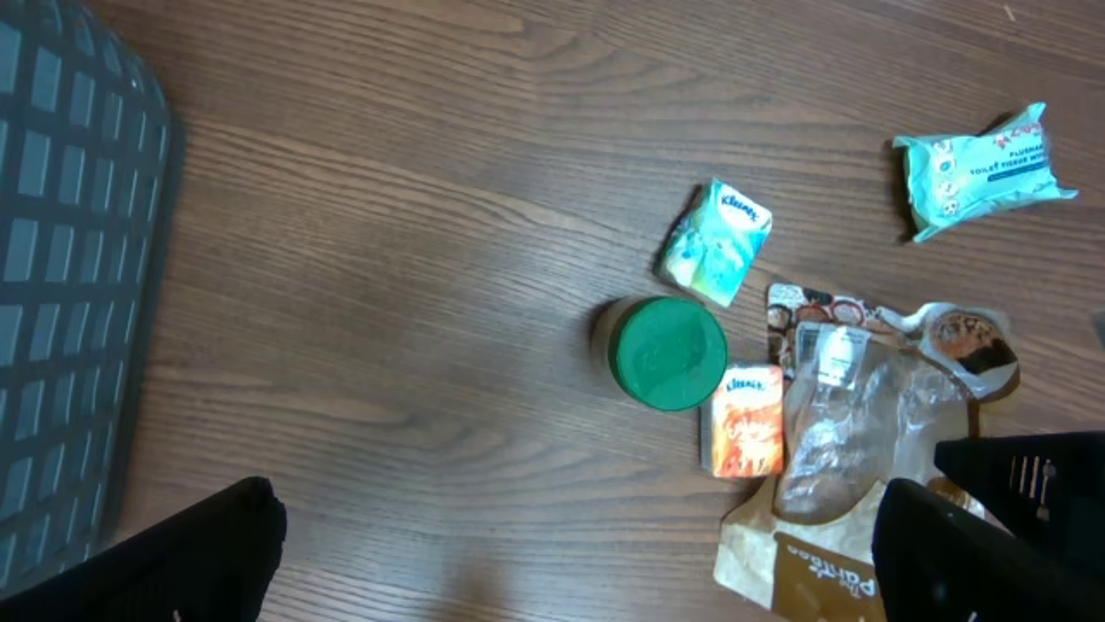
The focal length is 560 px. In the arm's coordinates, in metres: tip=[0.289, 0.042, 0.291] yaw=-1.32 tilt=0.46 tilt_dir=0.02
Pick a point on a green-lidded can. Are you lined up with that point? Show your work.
Green-lidded can: at (662, 348)
Going straight down, the gripper lands at: (503, 358)
Error right in the picture ≈ 0.086 m
Error up in the picture ≈ 0.014 m
Picture right, in the arm's axes = (cos(yaw), sin(yaw)) = (cos(-1.32), sin(-1.32)) = (0.248, -0.969)
Picture up, in the arm's axes = (-sin(yaw), cos(yaw)) = (0.969, 0.248)
Move = error right × picture right + error up × picture up = 0.086 × (0.248, -0.969) + 0.014 × (0.969, 0.248) = (0.035, -0.080) m
New position = tip + move = (0.289, 0.042) + (0.035, -0.080) = (0.324, -0.038) m
Length of the move = √(0.035² + (-0.080)²) = 0.087 m
Lined up (within 0.02 m)? 0.087 ≥ 0.02, so no
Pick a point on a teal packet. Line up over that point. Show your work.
Teal packet: at (976, 175)
Going straight down, the gripper lands at: (503, 358)
Error right in the picture ≈ 0.328 m
Error up in the picture ≈ 0.133 m
Picture right, in the arm's axes = (cos(yaw), sin(yaw)) = (cos(-1.32), sin(-1.32)) = (0.248, -0.969)
Picture up, in the arm's axes = (-sin(yaw), cos(yaw)) = (0.969, 0.248)
Move = error right × picture right + error up × picture up = 0.328 × (0.248, -0.969) + 0.133 × (0.969, 0.248) = (0.210, -0.285) m
New position = tip + move = (0.289, 0.042) + (0.210, -0.285) = (0.499, -0.243) m
Length of the move = √(0.210² + (-0.285)²) = 0.354 m
Lined up before moving (within 0.02 m)? 0.354 ≥ 0.02, so no
